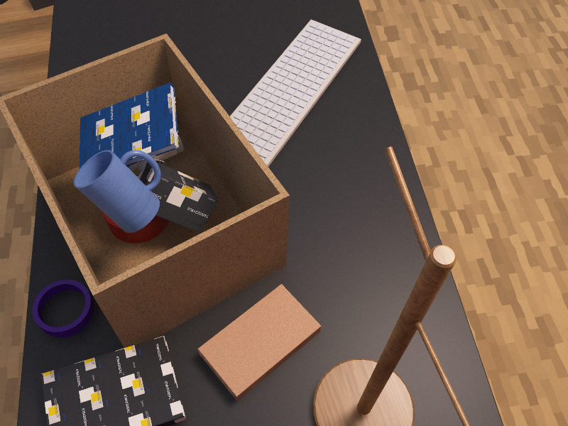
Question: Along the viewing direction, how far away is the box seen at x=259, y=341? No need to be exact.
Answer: 93 cm.

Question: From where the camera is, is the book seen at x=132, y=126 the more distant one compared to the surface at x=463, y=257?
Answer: No.

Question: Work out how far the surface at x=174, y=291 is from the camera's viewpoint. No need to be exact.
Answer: Roughly 87 cm.

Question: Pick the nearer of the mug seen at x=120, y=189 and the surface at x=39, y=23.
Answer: Should be the mug seen at x=120, y=189.

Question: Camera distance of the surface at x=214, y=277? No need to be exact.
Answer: 91 cm or so.

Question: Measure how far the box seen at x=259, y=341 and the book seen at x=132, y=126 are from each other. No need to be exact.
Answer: Just about 39 cm.

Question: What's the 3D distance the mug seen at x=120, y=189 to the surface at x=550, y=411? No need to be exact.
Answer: Around 145 cm, point to point.

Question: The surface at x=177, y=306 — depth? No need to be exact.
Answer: Somewhere near 91 cm.

